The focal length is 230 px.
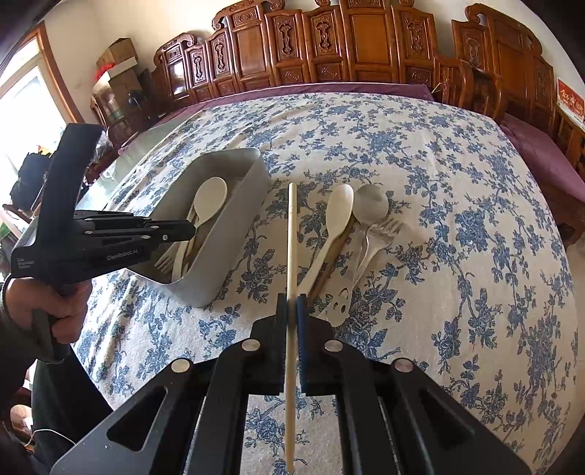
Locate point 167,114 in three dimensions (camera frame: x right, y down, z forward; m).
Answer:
(-1.024, -1.096, 1.428)

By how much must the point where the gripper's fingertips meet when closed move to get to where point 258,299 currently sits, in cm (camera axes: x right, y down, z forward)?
(-3.2, 1.4, 8.3)

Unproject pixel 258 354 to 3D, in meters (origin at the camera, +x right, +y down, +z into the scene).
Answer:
(-0.012, 0.039, 0.074)

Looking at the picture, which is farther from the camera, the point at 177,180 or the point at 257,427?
the point at 177,180

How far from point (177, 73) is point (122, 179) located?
1420 mm

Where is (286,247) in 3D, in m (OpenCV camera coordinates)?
(-0.004, 0.001, 0.242)

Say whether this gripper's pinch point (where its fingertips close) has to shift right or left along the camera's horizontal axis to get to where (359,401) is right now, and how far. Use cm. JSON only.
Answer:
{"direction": "right", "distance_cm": 1.8}

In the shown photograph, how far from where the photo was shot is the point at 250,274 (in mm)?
232

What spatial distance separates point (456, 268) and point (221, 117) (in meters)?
0.670

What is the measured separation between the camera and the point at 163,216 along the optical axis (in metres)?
0.271

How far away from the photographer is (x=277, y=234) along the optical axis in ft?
0.836

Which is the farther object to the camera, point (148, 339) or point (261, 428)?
point (148, 339)

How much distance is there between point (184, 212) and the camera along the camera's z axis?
305mm

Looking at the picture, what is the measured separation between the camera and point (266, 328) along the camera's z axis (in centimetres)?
9.0

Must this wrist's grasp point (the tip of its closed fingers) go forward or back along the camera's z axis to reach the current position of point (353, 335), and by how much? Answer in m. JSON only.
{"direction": "forward", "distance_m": 0.045}

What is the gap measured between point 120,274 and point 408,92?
1.159 metres

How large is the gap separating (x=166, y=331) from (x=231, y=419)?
0.211 metres

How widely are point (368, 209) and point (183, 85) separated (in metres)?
1.853

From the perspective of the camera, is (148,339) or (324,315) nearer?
(324,315)

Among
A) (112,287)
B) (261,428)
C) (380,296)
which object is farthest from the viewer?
(112,287)

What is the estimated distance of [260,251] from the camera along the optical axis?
24.6 centimetres

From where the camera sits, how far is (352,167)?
0.300m

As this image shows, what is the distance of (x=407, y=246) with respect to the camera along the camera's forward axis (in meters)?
0.210

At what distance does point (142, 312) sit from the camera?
0.758 ft

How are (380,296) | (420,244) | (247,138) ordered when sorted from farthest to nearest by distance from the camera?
(247,138) > (420,244) > (380,296)

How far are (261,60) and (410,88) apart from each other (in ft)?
2.840

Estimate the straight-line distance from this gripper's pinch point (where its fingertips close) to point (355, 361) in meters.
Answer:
0.064
